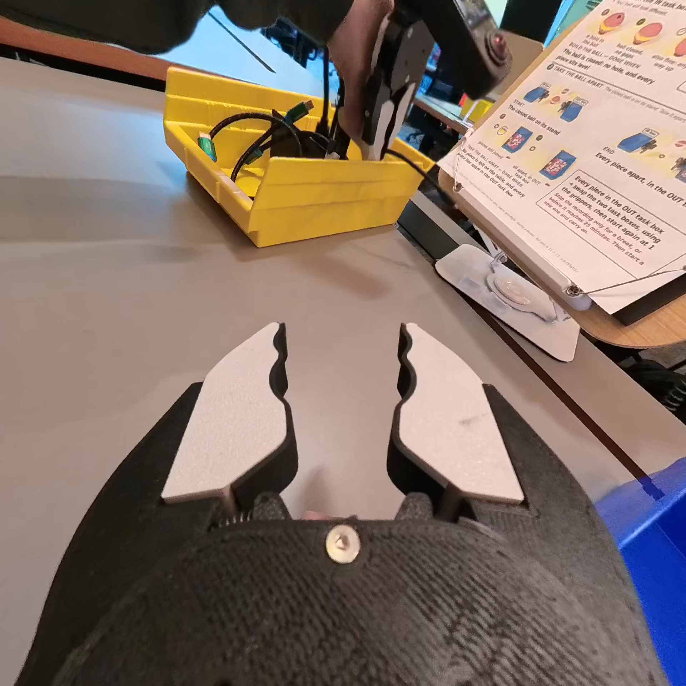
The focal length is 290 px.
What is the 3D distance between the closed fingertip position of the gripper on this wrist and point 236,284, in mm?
186

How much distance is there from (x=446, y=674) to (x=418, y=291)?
374 millimetres

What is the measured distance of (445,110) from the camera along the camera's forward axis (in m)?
1.782

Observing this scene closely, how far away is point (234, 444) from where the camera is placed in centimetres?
7.2

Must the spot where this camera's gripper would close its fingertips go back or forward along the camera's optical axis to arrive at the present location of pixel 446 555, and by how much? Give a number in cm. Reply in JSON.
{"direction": "back", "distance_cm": 9.6}

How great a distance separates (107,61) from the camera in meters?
0.493

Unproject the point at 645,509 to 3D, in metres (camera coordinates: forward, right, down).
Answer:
(0.144, 0.151, 0.083)

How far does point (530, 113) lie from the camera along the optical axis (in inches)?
13.26

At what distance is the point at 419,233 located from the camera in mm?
498

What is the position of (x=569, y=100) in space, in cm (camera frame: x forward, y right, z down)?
(31.3, 24.6, -26.4)

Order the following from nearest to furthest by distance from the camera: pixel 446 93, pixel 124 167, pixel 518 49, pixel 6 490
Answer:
1. pixel 6 490
2. pixel 124 167
3. pixel 518 49
4. pixel 446 93

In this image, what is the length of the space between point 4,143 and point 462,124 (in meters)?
1.952

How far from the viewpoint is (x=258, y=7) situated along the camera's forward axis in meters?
0.212

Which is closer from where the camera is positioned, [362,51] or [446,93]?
[362,51]

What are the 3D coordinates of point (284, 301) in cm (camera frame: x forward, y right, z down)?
(29.4, -6.0, -4.2)

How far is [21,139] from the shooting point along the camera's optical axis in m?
0.326

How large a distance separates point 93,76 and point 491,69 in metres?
0.699

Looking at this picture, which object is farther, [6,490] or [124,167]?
[124,167]

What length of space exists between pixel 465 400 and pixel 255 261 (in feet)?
0.952

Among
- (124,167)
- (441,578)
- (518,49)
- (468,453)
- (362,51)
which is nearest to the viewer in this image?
(441,578)

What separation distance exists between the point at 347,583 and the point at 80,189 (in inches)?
16.88

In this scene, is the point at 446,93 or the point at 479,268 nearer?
the point at 479,268

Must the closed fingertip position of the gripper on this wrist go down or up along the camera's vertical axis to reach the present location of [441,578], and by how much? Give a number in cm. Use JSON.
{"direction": "down", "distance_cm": 4.6}

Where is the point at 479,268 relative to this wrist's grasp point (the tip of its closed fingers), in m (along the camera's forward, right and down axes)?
(0.328, 0.224, -0.114)

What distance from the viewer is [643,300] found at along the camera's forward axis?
0.249m

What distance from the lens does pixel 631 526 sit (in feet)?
0.432

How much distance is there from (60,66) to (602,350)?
226.9 cm
